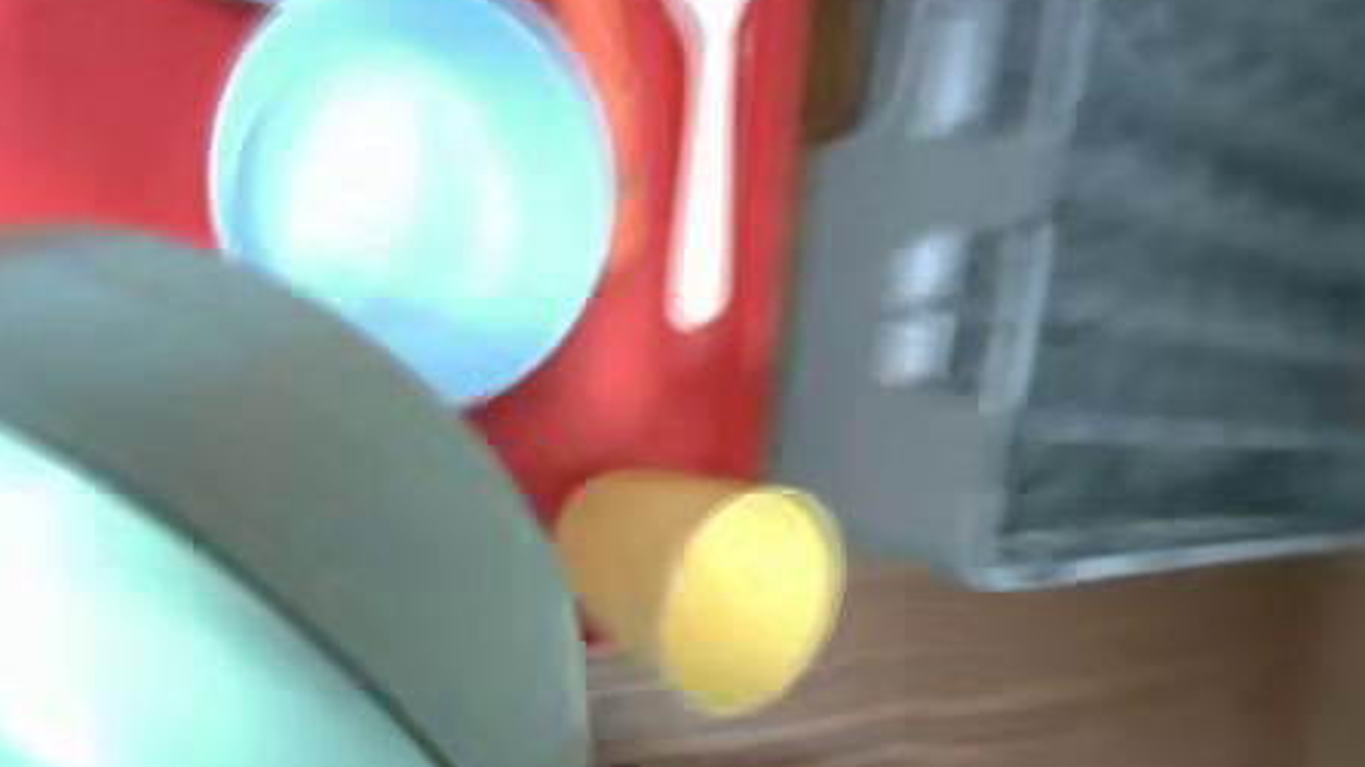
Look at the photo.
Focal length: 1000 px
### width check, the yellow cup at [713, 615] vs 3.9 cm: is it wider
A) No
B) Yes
B

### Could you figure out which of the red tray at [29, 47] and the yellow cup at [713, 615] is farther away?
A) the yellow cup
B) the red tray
A

